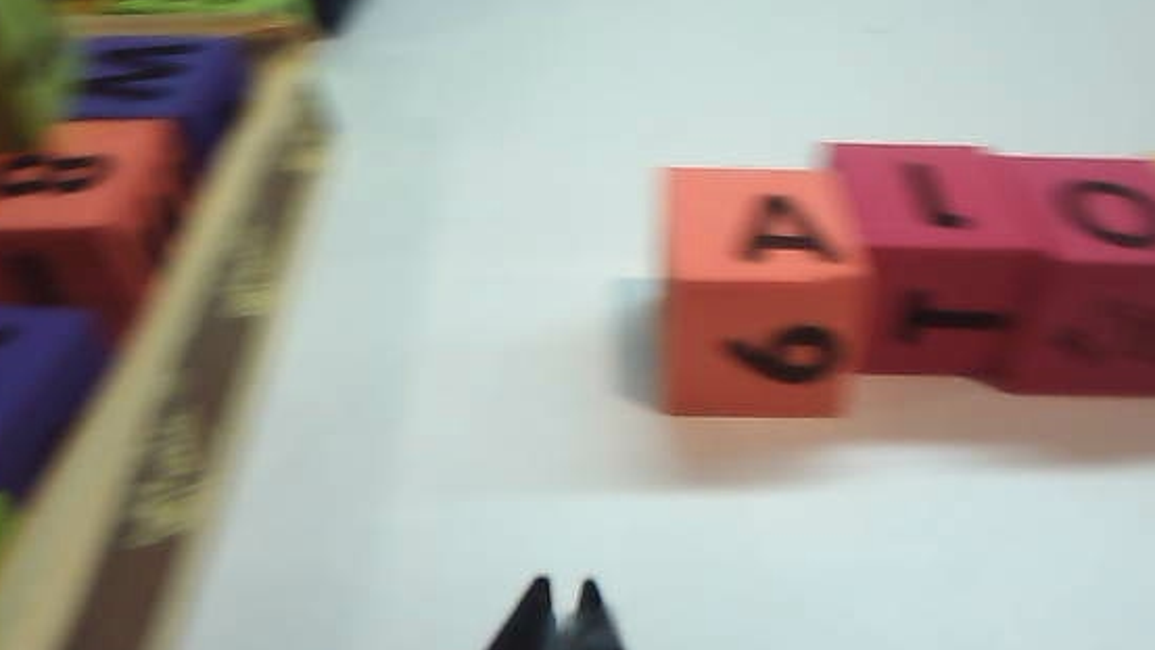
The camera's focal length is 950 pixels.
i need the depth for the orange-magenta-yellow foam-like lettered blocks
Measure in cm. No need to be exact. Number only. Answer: 24
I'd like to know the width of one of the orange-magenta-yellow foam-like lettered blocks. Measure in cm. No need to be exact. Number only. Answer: 5
